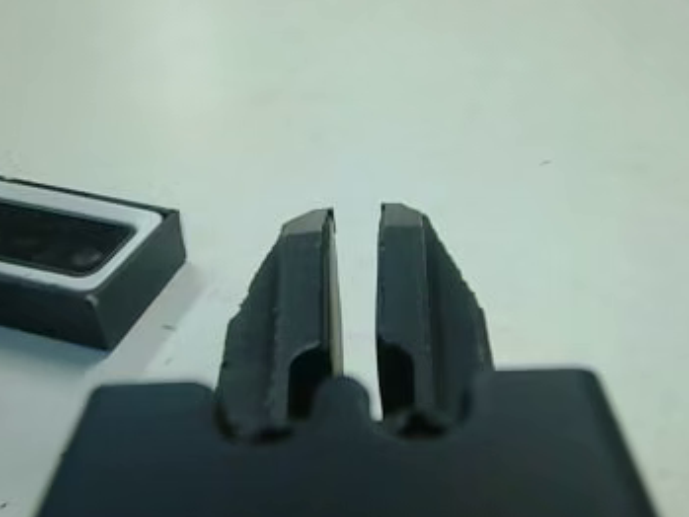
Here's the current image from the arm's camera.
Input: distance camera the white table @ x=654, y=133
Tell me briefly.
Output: Looks like 11.9 inches.
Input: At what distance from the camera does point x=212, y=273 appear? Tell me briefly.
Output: About 8.3 inches from the camera.
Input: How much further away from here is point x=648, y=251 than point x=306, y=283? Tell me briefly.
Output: Around 5.5 inches deeper.
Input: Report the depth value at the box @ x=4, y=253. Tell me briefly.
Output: About 7.2 inches from the camera.
